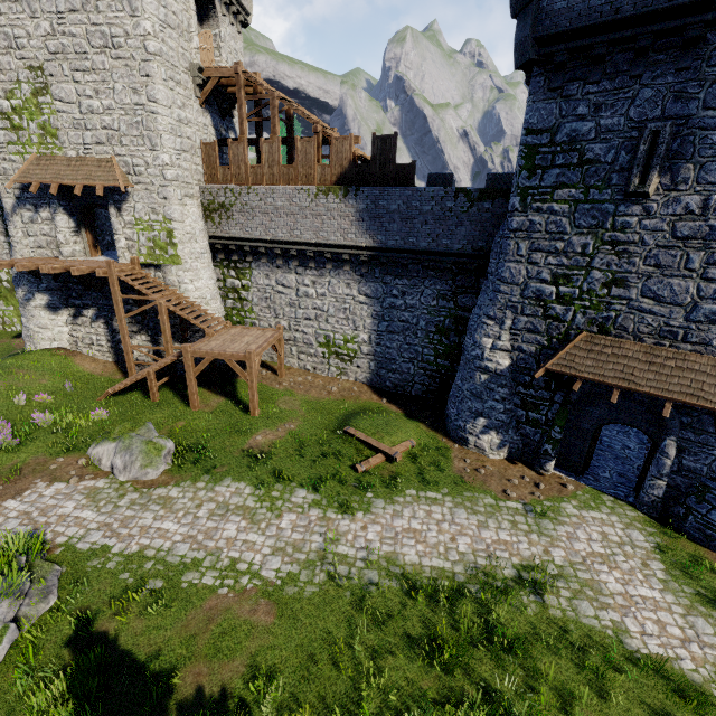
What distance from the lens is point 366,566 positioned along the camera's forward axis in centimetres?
1012

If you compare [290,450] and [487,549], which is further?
[290,450]

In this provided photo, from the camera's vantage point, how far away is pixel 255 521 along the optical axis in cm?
1144

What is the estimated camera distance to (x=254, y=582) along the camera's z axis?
956cm

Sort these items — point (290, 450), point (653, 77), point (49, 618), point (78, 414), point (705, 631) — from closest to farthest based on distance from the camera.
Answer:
point (49, 618) < point (705, 631) < point (653, 77) < point (290, 450) < point (78, 414)

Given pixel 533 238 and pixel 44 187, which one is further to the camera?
pixel 44 187

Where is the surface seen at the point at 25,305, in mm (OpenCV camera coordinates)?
(-18797, -2938, 20219)

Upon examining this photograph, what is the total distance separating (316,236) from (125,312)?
1158 cm

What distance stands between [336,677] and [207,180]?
2216 centimetres

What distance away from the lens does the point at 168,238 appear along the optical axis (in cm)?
1834

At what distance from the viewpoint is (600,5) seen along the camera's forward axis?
967cm

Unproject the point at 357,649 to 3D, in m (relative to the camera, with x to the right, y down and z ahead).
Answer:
(-0.01, 6.57, 8.07)

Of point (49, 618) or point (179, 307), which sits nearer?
point (49, 618)

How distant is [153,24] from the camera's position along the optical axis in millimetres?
15336

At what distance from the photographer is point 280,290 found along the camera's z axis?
20.3 metres

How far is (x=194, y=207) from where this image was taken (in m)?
18.8

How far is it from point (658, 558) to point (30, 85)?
102ft

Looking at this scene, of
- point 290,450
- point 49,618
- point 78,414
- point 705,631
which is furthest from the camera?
point 78,414

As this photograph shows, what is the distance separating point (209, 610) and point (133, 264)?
55.6 ft

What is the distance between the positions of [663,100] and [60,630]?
2030cm

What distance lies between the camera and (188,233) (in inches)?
733

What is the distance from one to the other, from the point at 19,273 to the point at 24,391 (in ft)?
23.4

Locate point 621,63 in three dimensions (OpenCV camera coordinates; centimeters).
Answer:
(741, -829, 1007)
